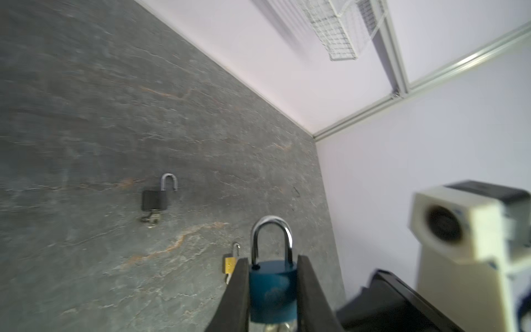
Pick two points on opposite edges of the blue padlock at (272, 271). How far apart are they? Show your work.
Actual size ≈ 2.1 cm
Opposite edges: (249, 271), (296, 271)
Apparent size = 296 - 249 = 47 px
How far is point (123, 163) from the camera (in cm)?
27.8
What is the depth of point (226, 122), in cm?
47.4
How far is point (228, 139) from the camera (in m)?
0.46
